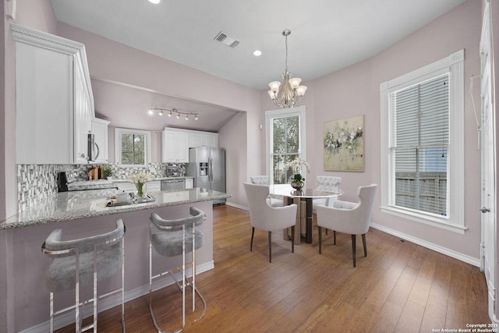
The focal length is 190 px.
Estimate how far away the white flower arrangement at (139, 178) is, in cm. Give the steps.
Endpoints: (127, 178), (154, 176)
Real size: about 27.7 cm
Size in the image = sqrt((154 - 127)^2 + (178 - 176)^2) = 27 px
Depth = focal length * real size / size in the image = 190 * 27.7 / 27 = 194.9 cm
